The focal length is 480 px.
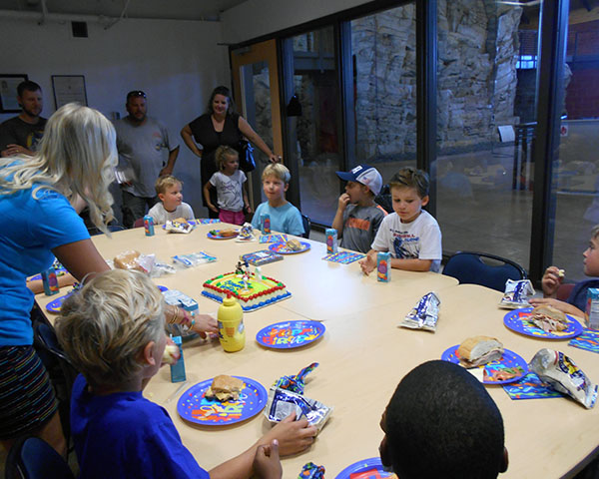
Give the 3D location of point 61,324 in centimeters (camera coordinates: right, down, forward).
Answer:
(-50, 18, 101)

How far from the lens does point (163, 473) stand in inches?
37.0

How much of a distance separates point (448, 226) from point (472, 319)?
3.41 metres

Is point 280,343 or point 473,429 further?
point 280,343

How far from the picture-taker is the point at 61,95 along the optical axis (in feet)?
19.3

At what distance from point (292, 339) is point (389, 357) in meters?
0.35

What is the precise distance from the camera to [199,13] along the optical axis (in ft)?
21.7

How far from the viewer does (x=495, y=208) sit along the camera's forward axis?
15.5 feet

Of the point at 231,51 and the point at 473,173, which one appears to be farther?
the point at 231,51

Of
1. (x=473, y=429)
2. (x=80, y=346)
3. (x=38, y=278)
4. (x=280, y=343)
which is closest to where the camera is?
(x=473, y=429)

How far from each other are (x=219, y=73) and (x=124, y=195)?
252cm

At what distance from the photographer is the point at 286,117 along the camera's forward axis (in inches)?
238

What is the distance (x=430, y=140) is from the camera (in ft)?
14.3

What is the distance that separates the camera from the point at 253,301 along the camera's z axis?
2072 mm

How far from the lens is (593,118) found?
3.38 m

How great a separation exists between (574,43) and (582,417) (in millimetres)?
3061

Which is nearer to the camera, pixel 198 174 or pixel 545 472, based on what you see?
pixel 545 472

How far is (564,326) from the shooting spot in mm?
1655

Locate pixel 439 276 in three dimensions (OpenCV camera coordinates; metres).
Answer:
(0.68, 0.18, 2.32)

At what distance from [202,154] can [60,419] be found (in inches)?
150

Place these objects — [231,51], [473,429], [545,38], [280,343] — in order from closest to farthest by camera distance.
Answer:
[473,429] < [280,343] < [545,38] < [231,51]

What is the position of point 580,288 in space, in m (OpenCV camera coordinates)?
(1.13, 0.20, 1.92)

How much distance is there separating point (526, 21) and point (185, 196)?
15.8ft
